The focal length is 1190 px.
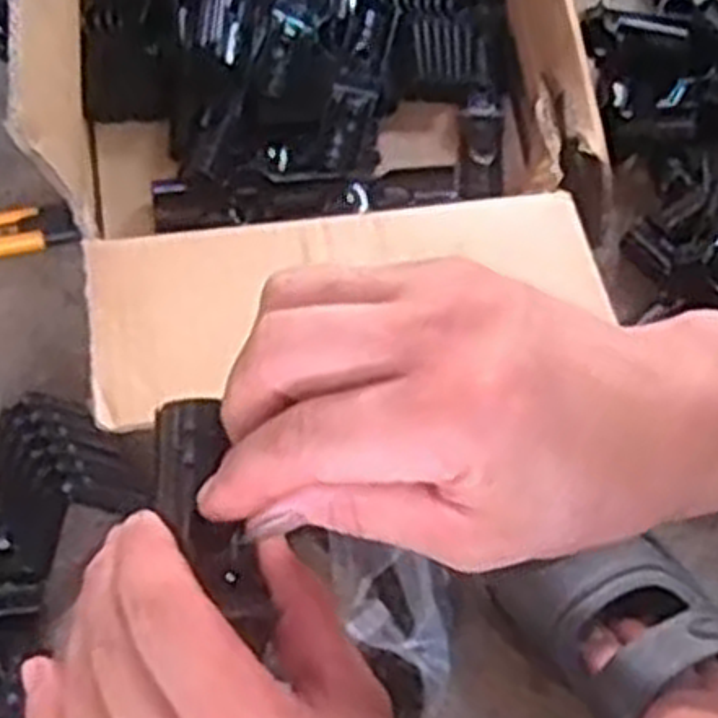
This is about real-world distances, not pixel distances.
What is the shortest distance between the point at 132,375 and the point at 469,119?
1.111ft

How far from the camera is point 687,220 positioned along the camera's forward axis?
784mm

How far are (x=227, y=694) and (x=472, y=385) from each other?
10.2 cm

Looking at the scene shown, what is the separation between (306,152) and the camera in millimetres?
817

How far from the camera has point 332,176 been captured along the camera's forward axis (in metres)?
0.812

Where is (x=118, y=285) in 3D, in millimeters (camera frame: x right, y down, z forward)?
(-141, -43, 693)

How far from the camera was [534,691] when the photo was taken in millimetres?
732

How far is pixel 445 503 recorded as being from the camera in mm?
325

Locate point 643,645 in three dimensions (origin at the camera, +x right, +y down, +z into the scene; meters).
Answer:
(0.164, 0.165, 0.690)

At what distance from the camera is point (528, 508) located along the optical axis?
31.0 centimetres

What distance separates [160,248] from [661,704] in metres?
0.394

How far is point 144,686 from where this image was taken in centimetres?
32.3

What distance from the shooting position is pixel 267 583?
0.364m

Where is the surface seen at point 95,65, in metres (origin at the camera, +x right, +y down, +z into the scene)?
(-0.185, -0.205, 0.824)

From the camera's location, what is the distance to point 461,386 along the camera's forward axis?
29.7cm
